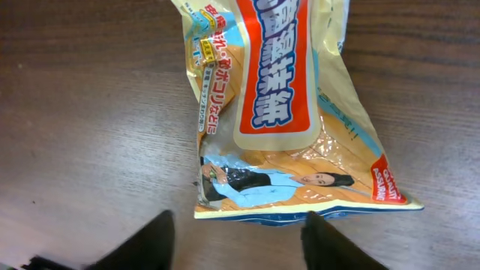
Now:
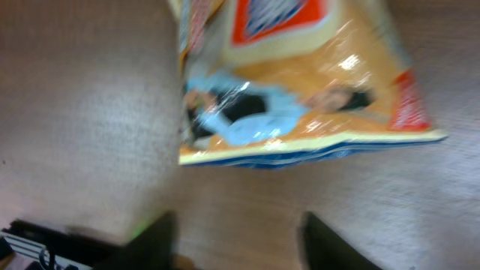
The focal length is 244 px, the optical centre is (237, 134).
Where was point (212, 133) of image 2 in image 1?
[224, 197]
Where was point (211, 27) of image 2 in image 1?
[223, 115]
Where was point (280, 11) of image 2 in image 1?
[277, 116]
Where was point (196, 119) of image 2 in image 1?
[211, 186]
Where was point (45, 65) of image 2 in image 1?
[80, 123]
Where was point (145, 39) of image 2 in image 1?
[168, 107]
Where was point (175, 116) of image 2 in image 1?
[190, 170]
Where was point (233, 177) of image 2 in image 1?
[242, 225]
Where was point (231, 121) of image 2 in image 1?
[240, 190]
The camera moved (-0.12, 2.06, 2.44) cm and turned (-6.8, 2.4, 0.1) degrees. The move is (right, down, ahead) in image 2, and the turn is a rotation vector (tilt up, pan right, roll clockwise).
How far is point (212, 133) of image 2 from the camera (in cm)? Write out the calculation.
Match in image 1: (224, 197)
Lens distortion: small
Without the rotation = (224, 197) rotated by (6.8, -2.4, -0.1) degrees = (214, 167)
Disparity in y = 167 - 133 = 34 px
Pixels from centre = 167 - 134 = 33 px
Depth = (focal length * move down - pixels from centre * move ahead) / disparity = (244 * 2.06 - 33 * 2.44) / 34 = (502.64 - 80.52) / 34 = 422.12 / 34 = 12.4 cm
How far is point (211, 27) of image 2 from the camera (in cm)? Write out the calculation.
Match in image 1: (223, 115)
Lens distortion: small
Without the rotation = (223, 115) rotated by (6.8, -2.4, -0.1) degrees = (212, 85)
Disparity in y = 85 - 27 = 58 px
Pixels from centre = 85 - 134 = -49 px
Depth = (focal length * move down - pixels from centre * move ahead) / disparity = (244 * 2.06 - (-49) * 2.44) / 58 = (502.64 - (-119.56)) / 58 = 622.2 / 58 = 10.7 cm
